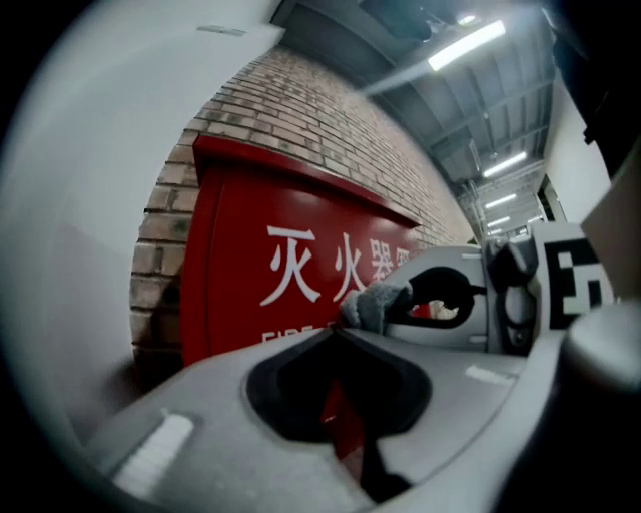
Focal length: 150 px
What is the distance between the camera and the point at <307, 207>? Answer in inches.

5.5

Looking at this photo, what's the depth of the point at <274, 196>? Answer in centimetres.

12.2

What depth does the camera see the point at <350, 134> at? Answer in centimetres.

63.4

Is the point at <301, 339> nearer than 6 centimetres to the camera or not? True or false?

false

